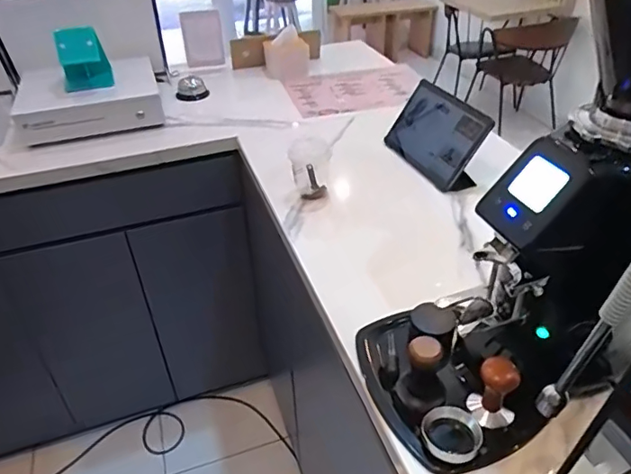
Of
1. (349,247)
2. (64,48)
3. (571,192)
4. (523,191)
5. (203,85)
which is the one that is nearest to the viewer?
(571,192)

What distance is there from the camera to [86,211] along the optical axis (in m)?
1.224

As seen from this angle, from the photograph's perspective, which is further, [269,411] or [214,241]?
[269,411]

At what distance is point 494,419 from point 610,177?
0.320m

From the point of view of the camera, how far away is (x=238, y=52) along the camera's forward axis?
5.058ft

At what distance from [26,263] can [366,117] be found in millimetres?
895

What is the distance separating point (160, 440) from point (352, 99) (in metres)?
1.199

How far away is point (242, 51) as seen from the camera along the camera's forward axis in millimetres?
1527

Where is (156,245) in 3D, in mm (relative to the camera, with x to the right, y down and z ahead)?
(-422, 22, 1378)

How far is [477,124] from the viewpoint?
98.2 centimetres

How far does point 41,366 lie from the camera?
1.411 meters

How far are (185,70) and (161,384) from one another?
3.166 feet

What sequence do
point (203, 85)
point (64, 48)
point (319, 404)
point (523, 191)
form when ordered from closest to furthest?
1. point (523, 191)
2. point (64, 48)
3. point (203, 85)
4. point (319, 404)

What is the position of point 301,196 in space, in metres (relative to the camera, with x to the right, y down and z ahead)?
(-0.027, -0.081, 1.035)

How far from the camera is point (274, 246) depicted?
154.2 centimetres

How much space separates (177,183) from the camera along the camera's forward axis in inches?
50.04

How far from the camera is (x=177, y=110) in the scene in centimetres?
144.9

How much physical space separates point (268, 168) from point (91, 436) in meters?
1.027

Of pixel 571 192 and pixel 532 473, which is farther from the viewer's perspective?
pixel 532 473

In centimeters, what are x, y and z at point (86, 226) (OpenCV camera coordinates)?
(-54.7, -2.5, 124.9)

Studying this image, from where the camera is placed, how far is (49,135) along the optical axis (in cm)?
119.0

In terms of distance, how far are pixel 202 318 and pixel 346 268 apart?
84.6 cm

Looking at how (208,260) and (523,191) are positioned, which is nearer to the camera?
(523,191)
